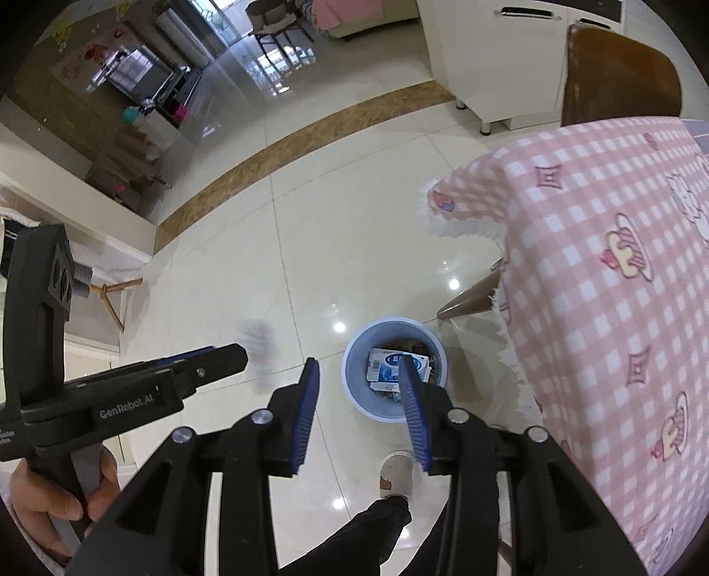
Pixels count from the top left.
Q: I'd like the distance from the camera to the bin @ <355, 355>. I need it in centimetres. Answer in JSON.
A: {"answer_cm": 67.4}
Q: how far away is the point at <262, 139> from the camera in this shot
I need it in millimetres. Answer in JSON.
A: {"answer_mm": 1437}
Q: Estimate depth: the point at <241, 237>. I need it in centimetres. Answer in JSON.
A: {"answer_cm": 121.4}
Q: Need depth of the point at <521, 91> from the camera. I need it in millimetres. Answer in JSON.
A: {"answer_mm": 742}
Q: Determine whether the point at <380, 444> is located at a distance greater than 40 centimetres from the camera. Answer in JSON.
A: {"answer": true}
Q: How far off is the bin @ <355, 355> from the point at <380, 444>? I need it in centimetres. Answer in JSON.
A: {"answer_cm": 36.4}
